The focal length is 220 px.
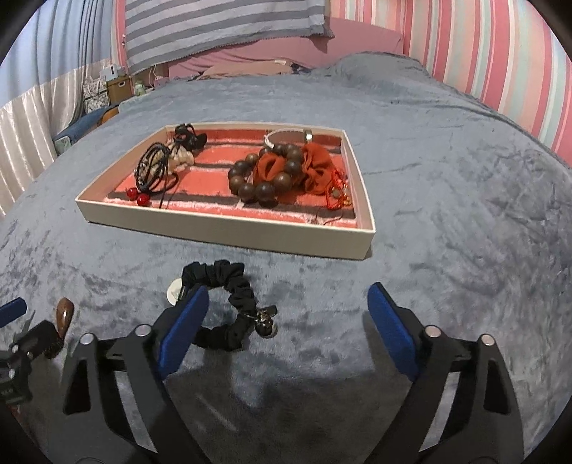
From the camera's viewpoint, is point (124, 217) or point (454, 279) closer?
point (454, 279)

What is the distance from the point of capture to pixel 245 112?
48.3 cm

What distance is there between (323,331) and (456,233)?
182mm

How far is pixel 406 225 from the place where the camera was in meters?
0.20

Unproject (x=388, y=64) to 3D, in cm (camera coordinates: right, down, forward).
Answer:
(68.4, -109.1, 105.6)

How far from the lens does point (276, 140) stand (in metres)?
0.32

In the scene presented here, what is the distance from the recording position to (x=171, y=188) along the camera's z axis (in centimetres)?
24.9

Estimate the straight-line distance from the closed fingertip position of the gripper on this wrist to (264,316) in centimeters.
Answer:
2.6

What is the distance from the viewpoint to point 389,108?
1.850 feet

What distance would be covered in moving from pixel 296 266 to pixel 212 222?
7.5cm

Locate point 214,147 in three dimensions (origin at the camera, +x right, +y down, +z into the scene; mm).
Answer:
(-118, -133, 338)

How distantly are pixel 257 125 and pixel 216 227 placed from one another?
0.24 meters

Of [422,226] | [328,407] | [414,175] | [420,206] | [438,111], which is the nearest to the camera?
[328,407]

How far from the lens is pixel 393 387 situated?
0.10 metres

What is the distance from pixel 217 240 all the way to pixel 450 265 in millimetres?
215

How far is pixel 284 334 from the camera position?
0.440 ft

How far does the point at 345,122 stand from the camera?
454mm

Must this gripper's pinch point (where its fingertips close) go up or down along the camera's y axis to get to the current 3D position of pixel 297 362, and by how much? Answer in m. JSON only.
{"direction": "down", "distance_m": 0.049}

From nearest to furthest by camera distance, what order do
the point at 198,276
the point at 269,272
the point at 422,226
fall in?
1. the point at 198,276
2. the point at 269,272
3. the point at 422,226

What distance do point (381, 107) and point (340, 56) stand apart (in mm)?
1239

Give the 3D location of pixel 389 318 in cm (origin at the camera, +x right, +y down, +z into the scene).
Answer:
(4.5, 4.0, 8.2)

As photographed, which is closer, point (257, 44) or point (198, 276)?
point (198, 276)

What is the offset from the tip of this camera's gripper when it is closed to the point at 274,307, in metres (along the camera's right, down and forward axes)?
(-0.009, 0.018, 0.015)

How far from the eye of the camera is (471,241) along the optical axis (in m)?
0.18

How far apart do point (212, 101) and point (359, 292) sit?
72.2cm

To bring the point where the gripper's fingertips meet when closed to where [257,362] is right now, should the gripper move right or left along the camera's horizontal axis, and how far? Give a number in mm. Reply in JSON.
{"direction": "left", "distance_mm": 18}
